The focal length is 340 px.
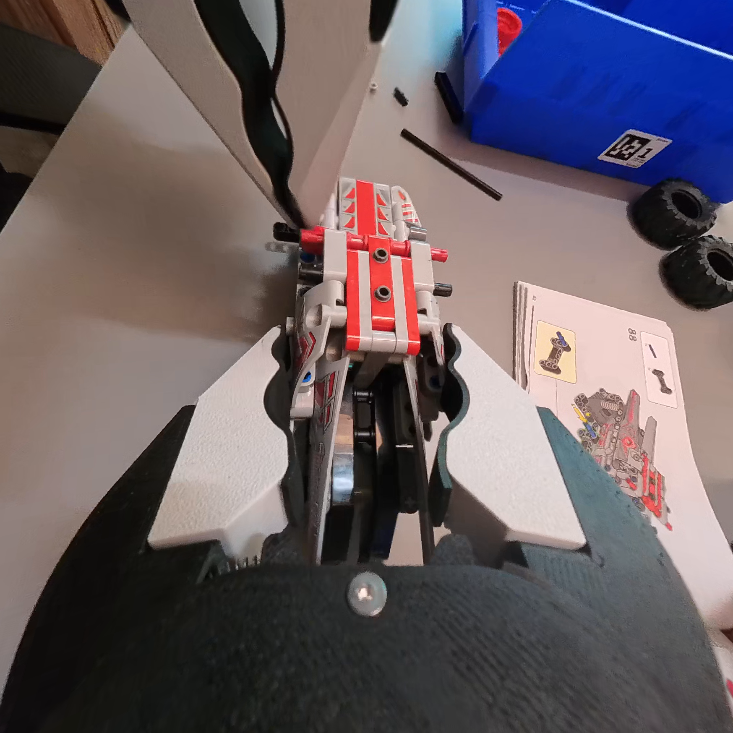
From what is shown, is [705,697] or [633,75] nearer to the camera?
[705,697]

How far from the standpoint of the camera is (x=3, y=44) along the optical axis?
252 millimetres

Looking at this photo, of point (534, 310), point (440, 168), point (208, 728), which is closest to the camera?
point (208, 728)

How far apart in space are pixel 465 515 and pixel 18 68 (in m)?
0.42

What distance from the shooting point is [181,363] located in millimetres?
183

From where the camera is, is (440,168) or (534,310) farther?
(440,168)

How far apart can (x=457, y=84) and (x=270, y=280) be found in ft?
0.86

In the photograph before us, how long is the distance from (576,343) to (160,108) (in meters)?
0.33

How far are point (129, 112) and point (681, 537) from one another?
433mm

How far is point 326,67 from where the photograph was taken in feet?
0.24

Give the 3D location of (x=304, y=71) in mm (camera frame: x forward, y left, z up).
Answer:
(76, 14, 68)

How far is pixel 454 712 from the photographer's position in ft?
0.13

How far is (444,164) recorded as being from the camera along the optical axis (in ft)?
0.87

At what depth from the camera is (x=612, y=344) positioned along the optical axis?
242 millimetres

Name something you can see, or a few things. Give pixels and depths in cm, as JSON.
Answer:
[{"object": "grey table", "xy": [138, 260], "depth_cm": 19.4}, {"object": "small loose black pin", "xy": [399, 96], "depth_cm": 27.3}, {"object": "open instruction booklet", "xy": [596, 391], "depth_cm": 22.6}, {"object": "thin black axle rod", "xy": [452, 165], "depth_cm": 26.2}, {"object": "blue bin", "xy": [617, 77], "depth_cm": 21.6}]

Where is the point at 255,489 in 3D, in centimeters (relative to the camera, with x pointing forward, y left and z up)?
(6.9, 2.3, -2.5)

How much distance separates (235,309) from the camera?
0.648 ft

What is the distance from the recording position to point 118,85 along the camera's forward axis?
8.93 inches
